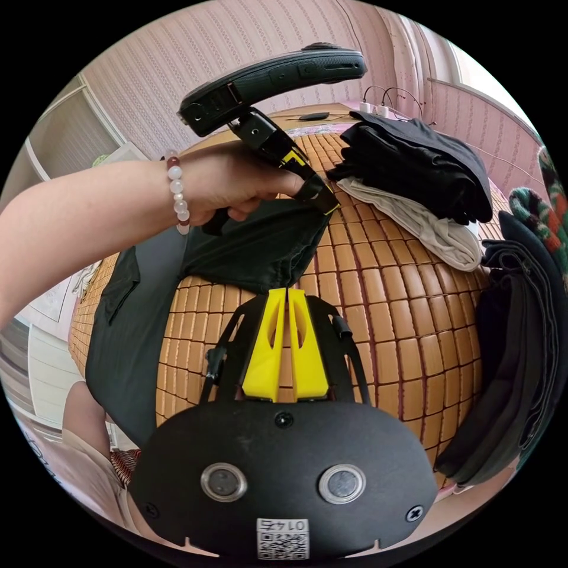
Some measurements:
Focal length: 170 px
**Question:** Any idea how far pixel 374,282 is from pixel 377,370?
A. 48 mm
B. 80 mm
**Answer:** B

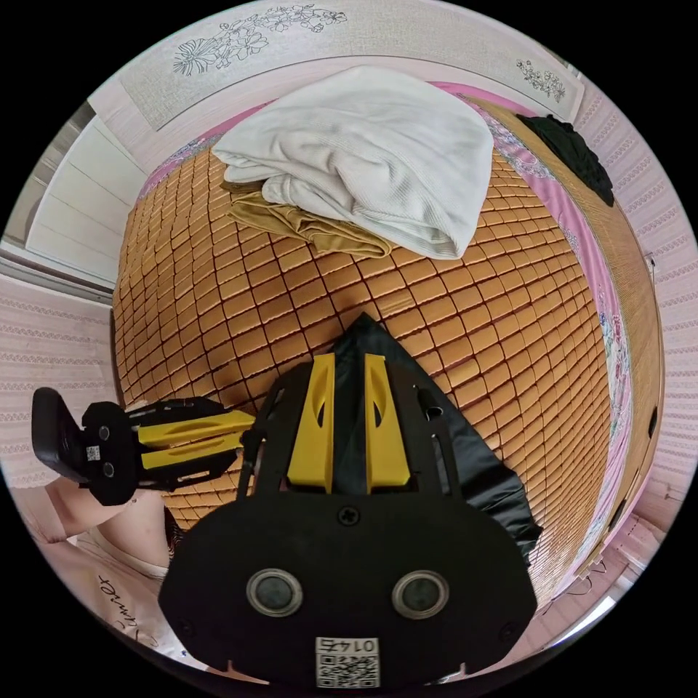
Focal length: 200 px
**Question:** Any idea how far pixel 393,317 is from pixel 478,289?
A. 58 mm
B. 103 mm
**Answer:** B

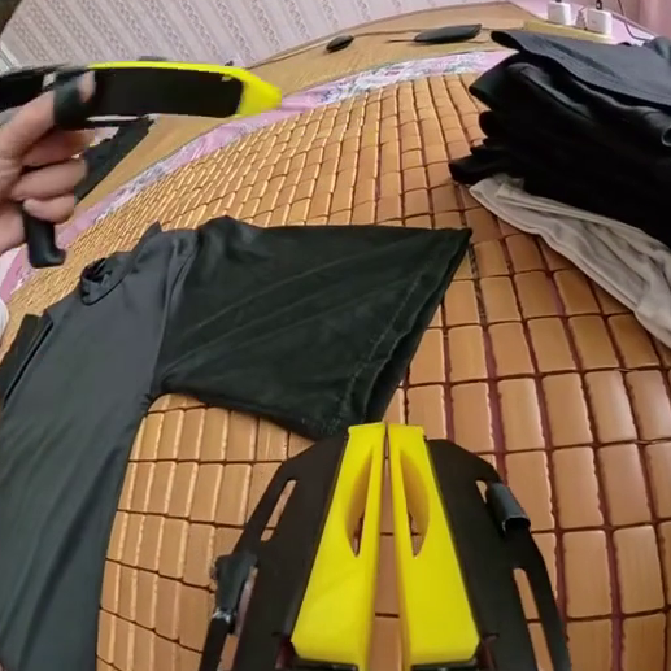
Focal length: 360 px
**Question:** Any idea how far pixel 636,643 is from pixel 175,467?
A. 257 mm
B. 769 mm
C. 1331 mm
D. 444 mm
**Answer:** A

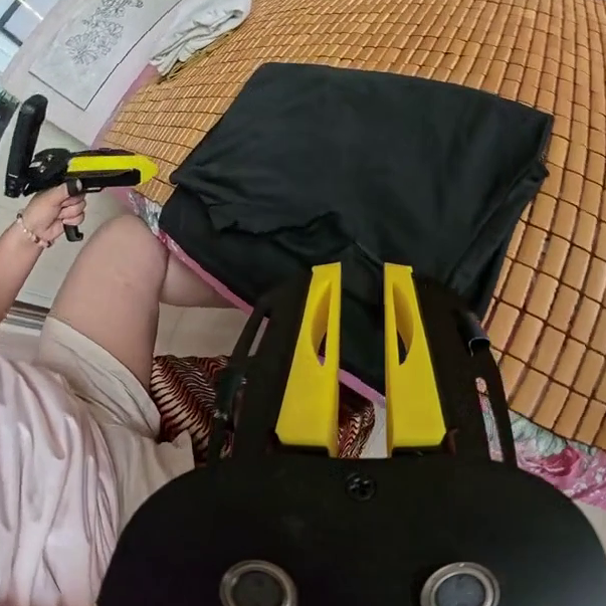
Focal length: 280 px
**Question:** Any idea how far pixel 225,205 is from pixel 387,495?
A. 806 mm
B. 525 mm
C. 342 mm
D. 223 mm
**Answer:** C

